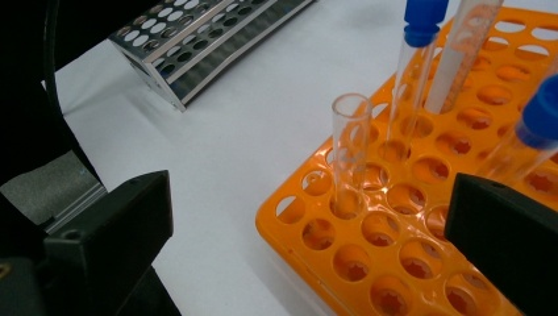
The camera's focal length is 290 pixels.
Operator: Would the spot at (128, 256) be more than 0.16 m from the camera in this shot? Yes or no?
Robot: No
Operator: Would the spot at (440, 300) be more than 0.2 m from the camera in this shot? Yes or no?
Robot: No
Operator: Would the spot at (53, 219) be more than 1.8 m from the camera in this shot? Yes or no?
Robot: No
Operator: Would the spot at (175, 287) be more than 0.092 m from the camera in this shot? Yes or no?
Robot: Yes
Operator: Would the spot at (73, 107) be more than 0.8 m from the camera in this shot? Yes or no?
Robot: No
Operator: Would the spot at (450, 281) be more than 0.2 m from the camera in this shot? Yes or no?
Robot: No
